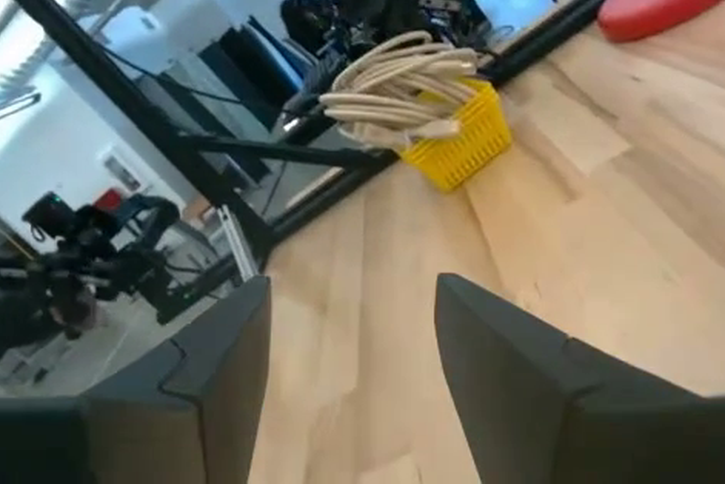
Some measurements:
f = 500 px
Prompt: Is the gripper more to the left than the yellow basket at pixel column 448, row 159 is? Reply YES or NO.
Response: YES

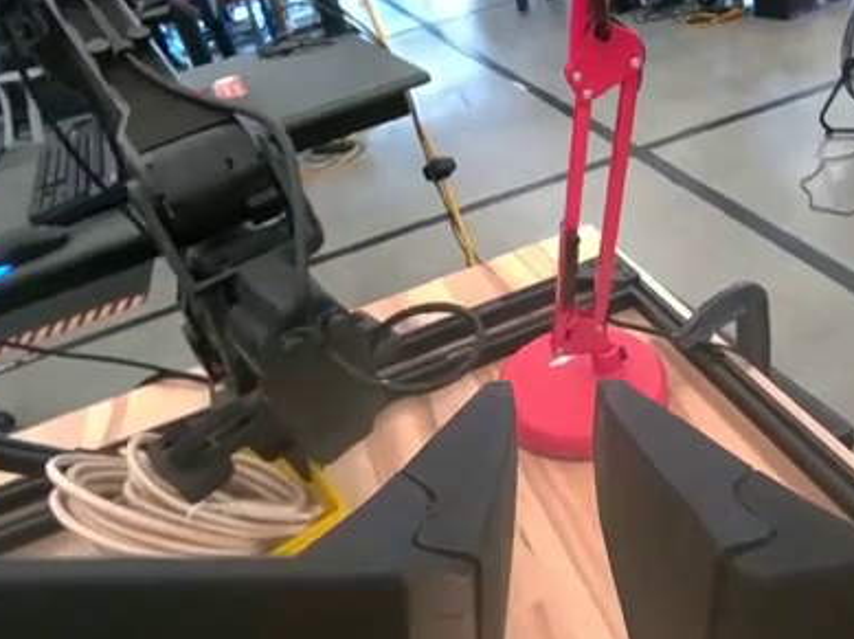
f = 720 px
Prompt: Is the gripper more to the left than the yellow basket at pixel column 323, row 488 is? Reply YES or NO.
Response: NO

